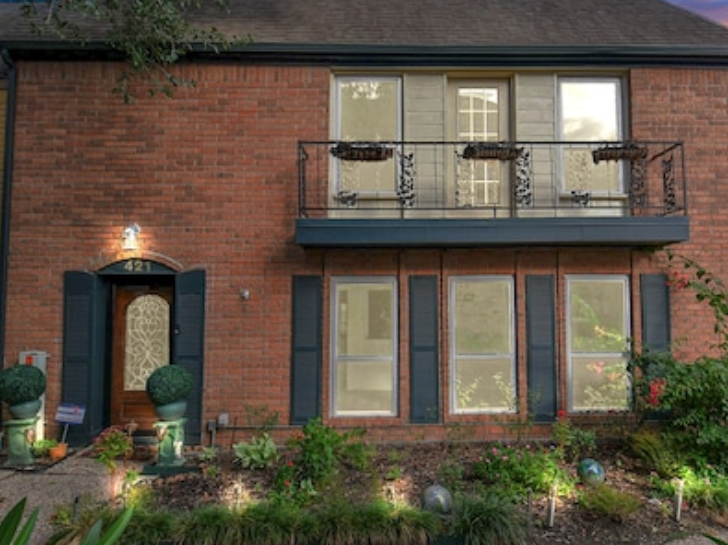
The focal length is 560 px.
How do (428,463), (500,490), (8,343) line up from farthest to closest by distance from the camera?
(8,343) → (428,463) → (500,490)

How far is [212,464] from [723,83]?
8.53m

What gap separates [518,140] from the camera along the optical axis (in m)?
8.00

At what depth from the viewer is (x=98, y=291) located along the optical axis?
789cm

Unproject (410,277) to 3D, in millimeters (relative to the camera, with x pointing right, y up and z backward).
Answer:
(651, -67, -7779)

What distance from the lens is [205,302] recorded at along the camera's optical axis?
305 inches

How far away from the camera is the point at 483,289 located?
7.83 metres

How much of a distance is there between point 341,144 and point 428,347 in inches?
117

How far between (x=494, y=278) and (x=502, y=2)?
5.10m

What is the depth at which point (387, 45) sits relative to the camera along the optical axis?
25.9 ft

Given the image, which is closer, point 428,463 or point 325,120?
point 428,463

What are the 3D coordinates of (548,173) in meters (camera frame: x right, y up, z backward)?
(2.68, 1.43, -8.05)

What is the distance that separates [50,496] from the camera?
5.85 meters

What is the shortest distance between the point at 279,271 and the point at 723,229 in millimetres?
6255

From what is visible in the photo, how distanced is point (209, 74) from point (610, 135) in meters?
5.80

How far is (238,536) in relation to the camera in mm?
4559

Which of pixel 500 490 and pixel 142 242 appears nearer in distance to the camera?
pixel 500 490

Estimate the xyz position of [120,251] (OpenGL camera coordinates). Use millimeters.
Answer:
(-3303, 283, -7855)

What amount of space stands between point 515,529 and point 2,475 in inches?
229

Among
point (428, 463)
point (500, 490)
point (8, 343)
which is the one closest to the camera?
point (500, 490)

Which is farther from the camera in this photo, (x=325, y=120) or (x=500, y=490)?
(x=325, y=120)

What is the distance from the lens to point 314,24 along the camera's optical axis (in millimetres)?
8692

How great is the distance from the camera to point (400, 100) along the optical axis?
8205 millimetres
